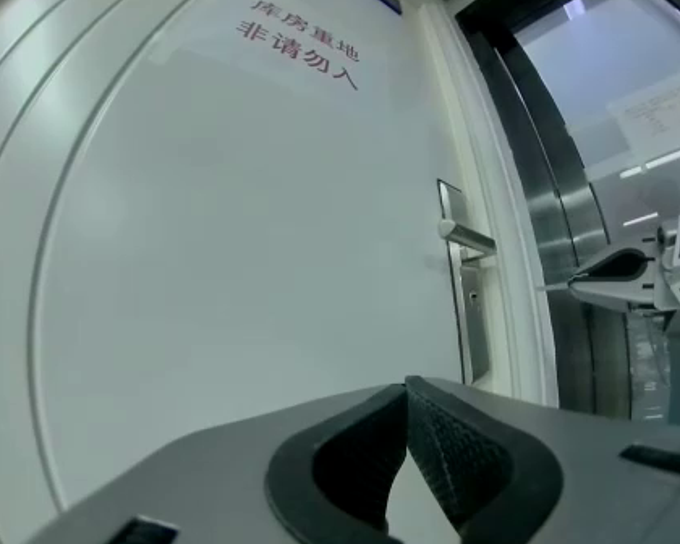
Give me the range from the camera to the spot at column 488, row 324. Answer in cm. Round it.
33 cm.
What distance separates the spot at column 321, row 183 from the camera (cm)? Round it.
25 cm.
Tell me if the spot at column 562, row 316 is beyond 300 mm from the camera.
Yep.
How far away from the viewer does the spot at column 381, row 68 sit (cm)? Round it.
36 cm.
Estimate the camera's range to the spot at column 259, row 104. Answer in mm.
225 mm.
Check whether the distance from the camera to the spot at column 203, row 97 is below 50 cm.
Yep.
